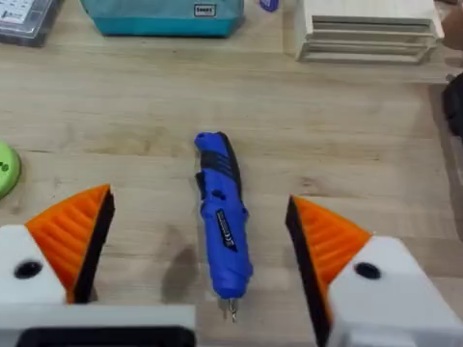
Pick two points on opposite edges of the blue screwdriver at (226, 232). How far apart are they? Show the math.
Physical size ≈ 20.2 cm
Opposite edges: (212, 133), (237, 299)
Apparent size = √((237 - 212)² + (299 - 133)²) = 168 px
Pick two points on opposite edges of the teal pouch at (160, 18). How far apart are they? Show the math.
Physical size ≈ 23.1 cm
Opposite edges: (92, 18), (242, 18)
Apparent size = 242 - 92 = 150 px
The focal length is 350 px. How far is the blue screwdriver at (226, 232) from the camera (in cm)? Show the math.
Depth = focal length · physical size / apparent size = 350 · 20.2 / 168 = 42.1 cm
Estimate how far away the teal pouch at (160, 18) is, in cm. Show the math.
Depth = focal length · physical size / apparent size = 350 · 23.1 / 150 = 53.9 cm
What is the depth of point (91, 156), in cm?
48.6
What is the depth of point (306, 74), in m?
0.530
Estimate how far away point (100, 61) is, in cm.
54.7
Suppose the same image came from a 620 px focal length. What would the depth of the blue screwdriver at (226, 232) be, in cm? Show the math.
Depth = focal length · physical size / apparent size = 620 · 20.2 / 168 = 74.5 cm
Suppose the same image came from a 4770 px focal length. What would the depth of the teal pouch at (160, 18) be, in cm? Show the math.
Depth = focal length · physical size / apparent size = 4770 · 23.1 / 150 = 734.6 cm
